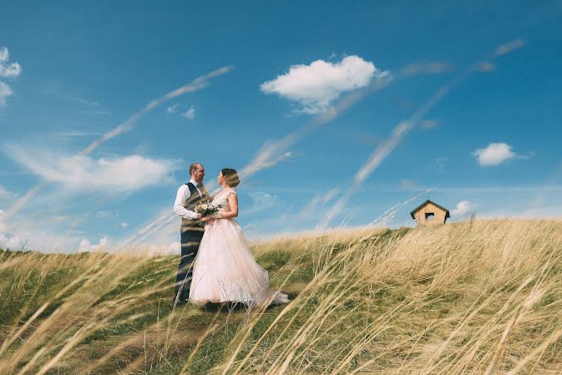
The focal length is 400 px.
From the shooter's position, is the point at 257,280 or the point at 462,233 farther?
the point at 462,233

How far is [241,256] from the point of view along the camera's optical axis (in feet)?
20.2

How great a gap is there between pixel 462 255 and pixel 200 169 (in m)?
4.20

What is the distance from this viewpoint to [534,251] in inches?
228

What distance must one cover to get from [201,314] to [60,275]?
346 centimetres

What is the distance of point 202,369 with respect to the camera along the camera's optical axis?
313 cm

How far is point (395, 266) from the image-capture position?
17.7 ft

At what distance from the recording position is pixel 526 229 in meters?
7.37

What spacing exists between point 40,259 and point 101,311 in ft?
24.8

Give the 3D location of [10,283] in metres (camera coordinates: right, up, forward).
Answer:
(-4.31, -1.54, 6.40)

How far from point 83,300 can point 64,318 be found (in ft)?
12.9

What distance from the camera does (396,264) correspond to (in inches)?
214

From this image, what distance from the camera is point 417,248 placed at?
568cm

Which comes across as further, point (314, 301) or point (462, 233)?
point (462, 233)

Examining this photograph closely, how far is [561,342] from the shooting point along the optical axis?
10.6 ft

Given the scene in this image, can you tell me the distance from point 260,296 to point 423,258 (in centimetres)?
230

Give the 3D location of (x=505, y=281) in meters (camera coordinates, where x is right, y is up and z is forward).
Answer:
(2.65, -1.12, 4.76)

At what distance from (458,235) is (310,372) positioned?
5.59m

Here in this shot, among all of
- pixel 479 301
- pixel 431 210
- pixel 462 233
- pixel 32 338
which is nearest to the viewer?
pixel 32 338

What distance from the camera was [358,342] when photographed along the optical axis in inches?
135

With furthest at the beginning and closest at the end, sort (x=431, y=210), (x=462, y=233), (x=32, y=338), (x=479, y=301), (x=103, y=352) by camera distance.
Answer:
1. (x=431, y=210)
2. (x=462, y=233)
3. (x=479, y=301)
4. (x=103, y=352)
5. (x=32, y=338)

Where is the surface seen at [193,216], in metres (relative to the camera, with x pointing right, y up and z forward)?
(-1.23, -0.41, 5.61)
